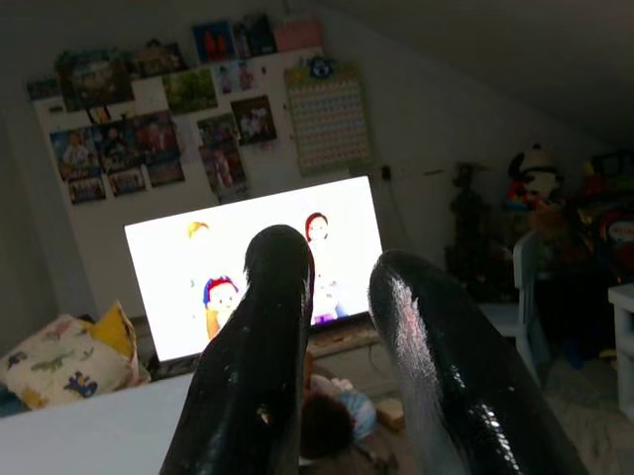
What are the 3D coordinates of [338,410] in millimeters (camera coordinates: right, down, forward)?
(53, 455, 1051)

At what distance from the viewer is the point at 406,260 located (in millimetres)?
83

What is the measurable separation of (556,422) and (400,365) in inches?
1.14

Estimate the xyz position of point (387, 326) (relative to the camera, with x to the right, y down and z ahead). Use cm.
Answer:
(1.5, 2.0, 9.0)

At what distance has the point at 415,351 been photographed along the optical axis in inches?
2.90

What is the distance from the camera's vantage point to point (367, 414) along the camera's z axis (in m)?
1.15

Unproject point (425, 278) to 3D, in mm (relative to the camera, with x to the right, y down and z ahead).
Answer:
(21, 8, 79)

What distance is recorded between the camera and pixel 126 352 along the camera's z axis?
4.144 feet

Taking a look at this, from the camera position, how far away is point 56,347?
1225mm

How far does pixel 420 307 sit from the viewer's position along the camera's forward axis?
73 millimetres

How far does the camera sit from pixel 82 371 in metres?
1.16

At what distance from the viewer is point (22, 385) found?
1132 millimetres

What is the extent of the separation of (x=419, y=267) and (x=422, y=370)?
0.83 inches

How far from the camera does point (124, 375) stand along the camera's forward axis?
122.2cm
